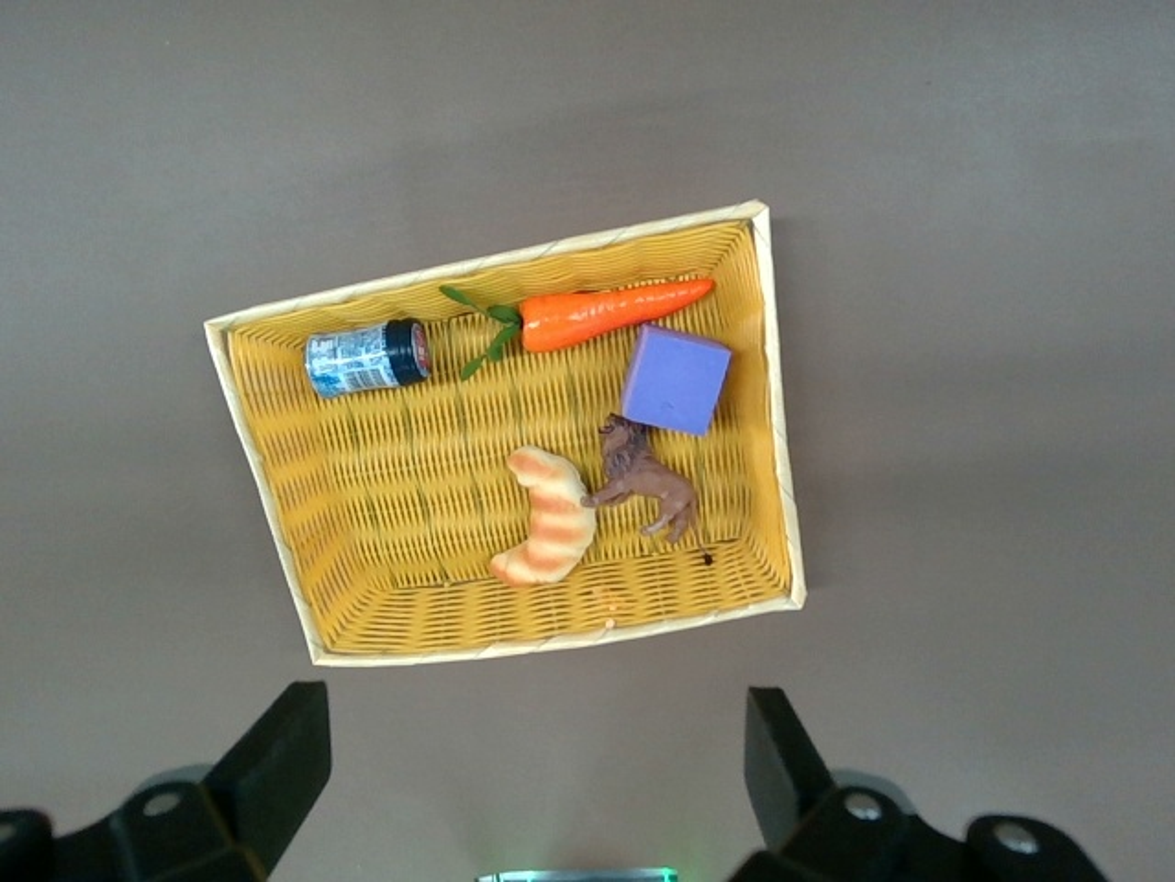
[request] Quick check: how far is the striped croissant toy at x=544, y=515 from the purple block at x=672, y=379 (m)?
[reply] ~0.148 m
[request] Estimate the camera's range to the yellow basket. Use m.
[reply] ~0.535 m
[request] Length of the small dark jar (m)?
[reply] ~0.085 m
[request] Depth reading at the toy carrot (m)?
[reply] ~0.506 m
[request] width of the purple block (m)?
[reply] ~0.064 m
